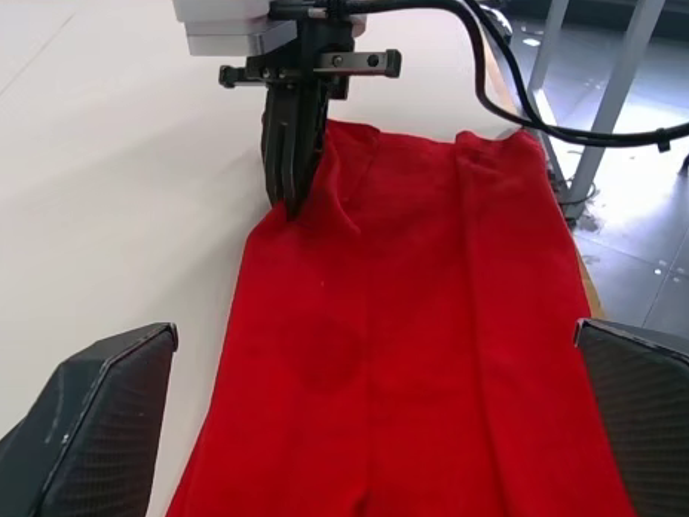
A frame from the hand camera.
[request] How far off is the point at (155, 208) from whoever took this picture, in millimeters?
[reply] I'd say 345 mm.
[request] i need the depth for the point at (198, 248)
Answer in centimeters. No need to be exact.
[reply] Depth: 32 cm.
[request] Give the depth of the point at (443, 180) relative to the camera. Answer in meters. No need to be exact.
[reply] Around 0.36 m.
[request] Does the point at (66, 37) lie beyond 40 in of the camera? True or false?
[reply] False.
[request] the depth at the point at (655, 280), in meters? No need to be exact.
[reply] 1.21 m, roughly.
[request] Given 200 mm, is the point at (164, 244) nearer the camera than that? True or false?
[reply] False.
